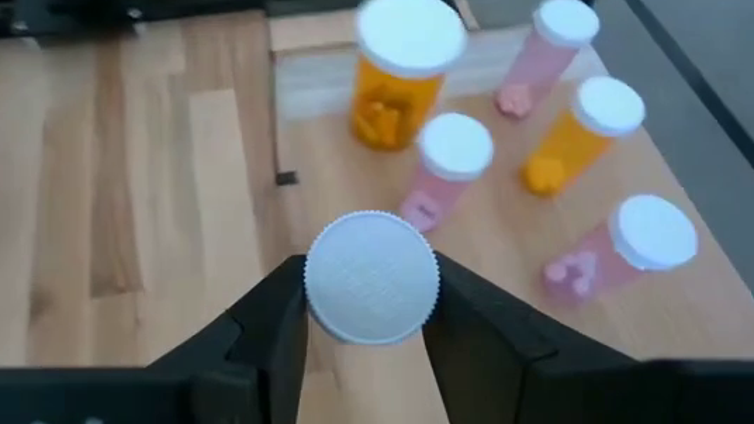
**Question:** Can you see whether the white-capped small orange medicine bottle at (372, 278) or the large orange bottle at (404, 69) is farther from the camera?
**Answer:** the large orange bottle

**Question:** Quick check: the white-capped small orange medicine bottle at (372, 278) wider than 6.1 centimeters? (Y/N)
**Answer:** N

